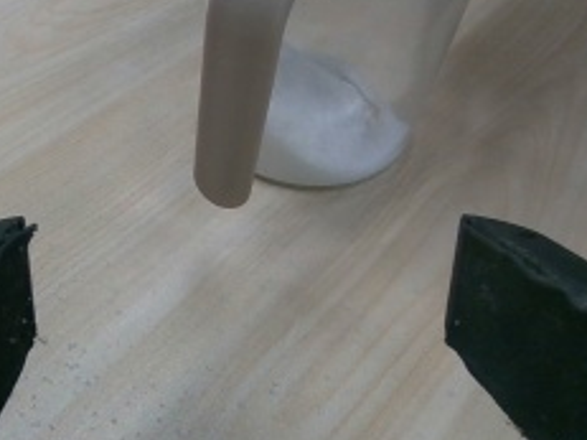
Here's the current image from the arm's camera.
When the surface at (288, 385) and the surface at (16, 113) are compared by camera distance, the farther is the surface at (16, 113).
The image puts the surface at (364, 403) at a depth of 15 cm.
The camera sees the surface at (115, 357) at a depth of 15 cm.
The estimated depth of the surface at (62, 273) from the camera is 16 cm.
